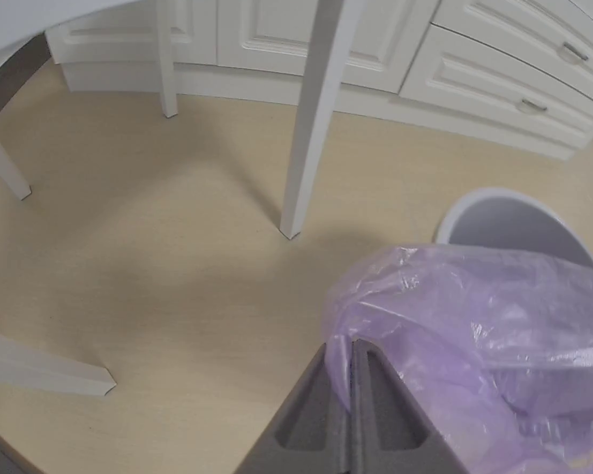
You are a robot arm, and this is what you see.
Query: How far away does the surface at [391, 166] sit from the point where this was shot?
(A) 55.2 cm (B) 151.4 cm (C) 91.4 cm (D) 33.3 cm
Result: A
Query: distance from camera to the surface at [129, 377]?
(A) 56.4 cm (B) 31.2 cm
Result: B
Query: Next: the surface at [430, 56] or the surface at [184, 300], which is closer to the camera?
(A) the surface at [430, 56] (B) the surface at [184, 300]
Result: B
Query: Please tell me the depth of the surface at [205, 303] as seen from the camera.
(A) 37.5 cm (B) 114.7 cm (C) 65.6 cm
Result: A
